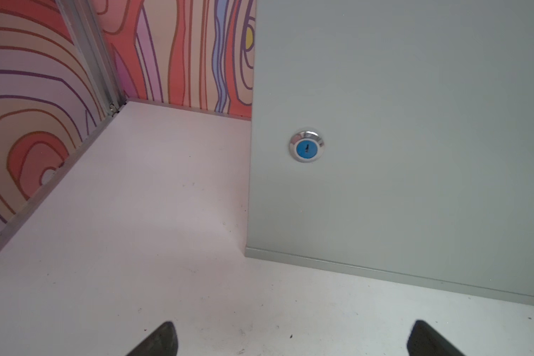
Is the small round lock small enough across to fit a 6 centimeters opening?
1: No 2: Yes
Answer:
2
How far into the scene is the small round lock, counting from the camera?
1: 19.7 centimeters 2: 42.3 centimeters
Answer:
1
